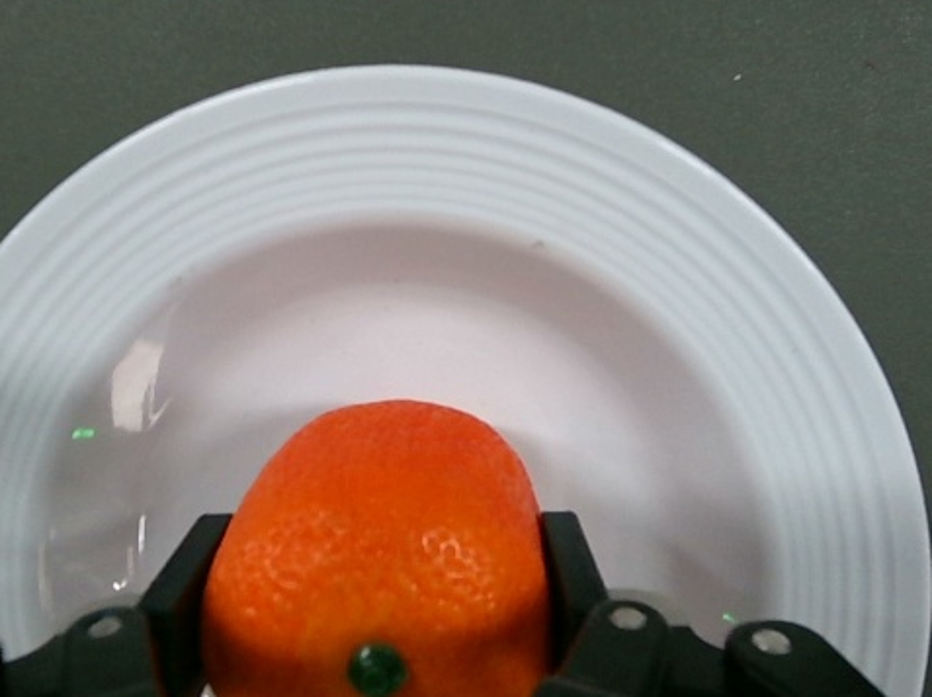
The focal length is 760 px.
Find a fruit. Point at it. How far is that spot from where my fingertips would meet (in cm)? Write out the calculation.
Where the fingertips would meet: pixel (390, 579), depth ~ 16.4 cm
Fruit: pixel (378, 578), depth ~ 12.2 cm
Forward = object depth - fingertip depth = 12.2 - 16.4 = -4.2 cm
Right of the fingertips ~ 0.1 cm
Down from the fingertips ~ -1.6 cm
Distance = sqrt(forward**2 + right**2 + down**2) = sqrt((-4.2)**2 + 0.1**2 + (-1.6)**2) = 4.5 cm
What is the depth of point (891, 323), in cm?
18.2
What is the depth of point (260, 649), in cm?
12.2
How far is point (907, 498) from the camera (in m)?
0.154
